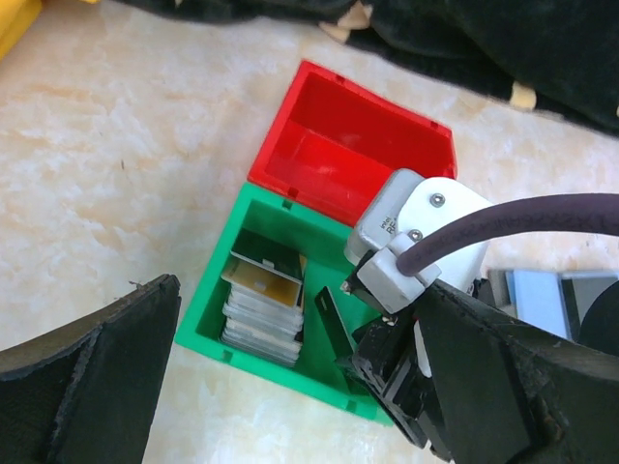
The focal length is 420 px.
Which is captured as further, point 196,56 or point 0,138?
point 196,56

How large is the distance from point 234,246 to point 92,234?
0.125 m

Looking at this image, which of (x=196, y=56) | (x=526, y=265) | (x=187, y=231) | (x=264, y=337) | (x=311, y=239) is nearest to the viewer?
(x=264, y=337)

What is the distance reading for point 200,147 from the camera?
1.237 feet

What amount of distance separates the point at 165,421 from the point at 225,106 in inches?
10.91

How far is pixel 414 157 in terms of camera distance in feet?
1.285

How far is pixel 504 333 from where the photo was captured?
93mm

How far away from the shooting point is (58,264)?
320 mm

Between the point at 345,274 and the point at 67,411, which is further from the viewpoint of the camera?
the point at 345,274

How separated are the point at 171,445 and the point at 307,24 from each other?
417 millimetres

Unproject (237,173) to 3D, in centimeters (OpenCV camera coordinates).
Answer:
(-6.6, -5.3, 38.0)

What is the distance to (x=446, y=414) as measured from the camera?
0.405 feet

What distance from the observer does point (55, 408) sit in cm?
7.2

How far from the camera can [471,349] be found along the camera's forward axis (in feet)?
0.346

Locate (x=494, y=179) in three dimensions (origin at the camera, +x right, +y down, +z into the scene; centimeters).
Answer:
(20.0, -5.7, 45.6)

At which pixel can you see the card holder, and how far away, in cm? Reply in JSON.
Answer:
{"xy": [541, 300], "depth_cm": 41.0}

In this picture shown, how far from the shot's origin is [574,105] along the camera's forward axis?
19.21 inches

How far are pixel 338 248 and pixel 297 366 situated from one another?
0.102 metres
